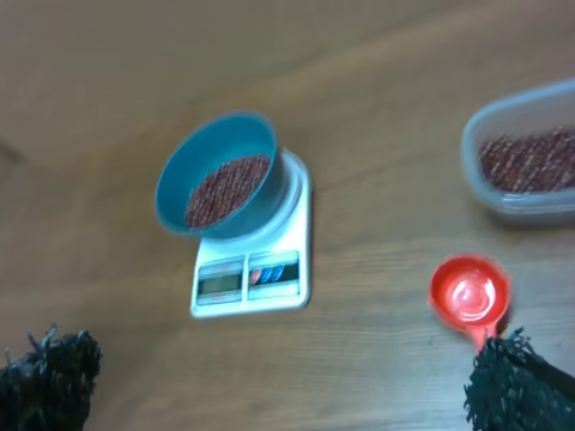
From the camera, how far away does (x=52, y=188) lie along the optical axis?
33.63 inches

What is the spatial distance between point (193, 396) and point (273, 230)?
0.21 meters

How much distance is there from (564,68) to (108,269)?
673mm

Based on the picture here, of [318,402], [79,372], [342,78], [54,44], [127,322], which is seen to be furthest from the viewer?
[54,44]

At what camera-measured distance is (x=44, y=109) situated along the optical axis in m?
0.82

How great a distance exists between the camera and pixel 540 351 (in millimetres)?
311

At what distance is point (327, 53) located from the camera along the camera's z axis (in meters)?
0.65

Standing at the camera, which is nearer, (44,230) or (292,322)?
(292,322)

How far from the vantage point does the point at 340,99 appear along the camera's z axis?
573mm

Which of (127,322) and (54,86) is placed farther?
(54,86)

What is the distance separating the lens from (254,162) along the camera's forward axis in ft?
1.68

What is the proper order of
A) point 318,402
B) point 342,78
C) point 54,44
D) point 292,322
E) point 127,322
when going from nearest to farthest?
1. point 318,402
2. point 292,322
3. point 127,322
4. point 342,78
5. point 54,44

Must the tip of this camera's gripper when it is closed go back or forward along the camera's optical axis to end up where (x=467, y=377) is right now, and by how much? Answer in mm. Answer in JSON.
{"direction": "forward", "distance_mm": 230}

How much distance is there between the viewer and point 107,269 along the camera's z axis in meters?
0.62

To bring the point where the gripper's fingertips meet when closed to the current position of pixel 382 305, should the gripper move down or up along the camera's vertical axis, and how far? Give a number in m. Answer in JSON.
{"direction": "down", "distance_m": 0.056}

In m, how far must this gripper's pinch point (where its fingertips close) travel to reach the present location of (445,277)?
0.29

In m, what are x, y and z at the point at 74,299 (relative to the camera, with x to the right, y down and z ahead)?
(-0.336, 0.133, 0.613)

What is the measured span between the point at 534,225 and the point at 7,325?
791 millimetres

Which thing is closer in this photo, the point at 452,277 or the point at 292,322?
the point at 452,277

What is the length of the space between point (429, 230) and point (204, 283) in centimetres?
27.2

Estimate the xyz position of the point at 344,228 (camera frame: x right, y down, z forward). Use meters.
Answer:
(0.067, 0.015, 0.456)

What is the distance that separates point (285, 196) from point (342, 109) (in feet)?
0.60

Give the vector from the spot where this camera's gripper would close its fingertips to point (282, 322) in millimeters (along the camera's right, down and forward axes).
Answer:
(-6, 84, 334)

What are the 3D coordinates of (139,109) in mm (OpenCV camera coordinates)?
(-303, -218, 796)

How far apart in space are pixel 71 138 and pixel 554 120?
92.2cm

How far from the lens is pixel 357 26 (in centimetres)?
60.5

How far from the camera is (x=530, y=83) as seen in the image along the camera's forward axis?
1.451 ft
